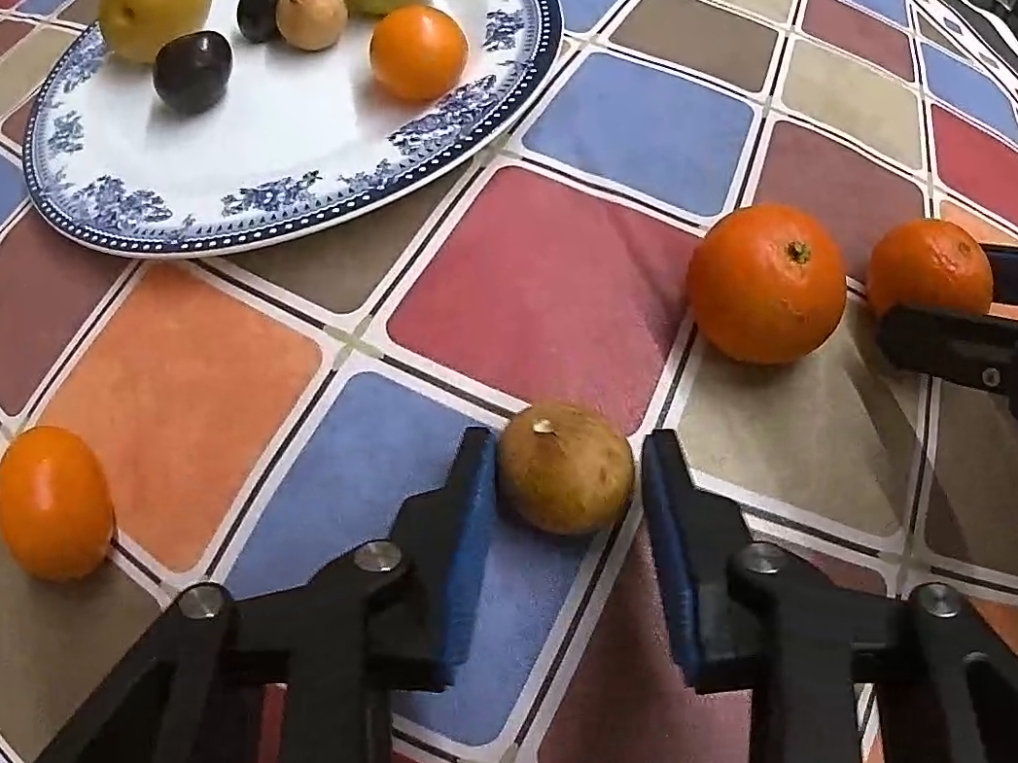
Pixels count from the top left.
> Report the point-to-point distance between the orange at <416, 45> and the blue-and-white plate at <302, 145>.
4.7 cm
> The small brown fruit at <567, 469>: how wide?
2.6 cm
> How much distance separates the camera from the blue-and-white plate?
17.1 cm
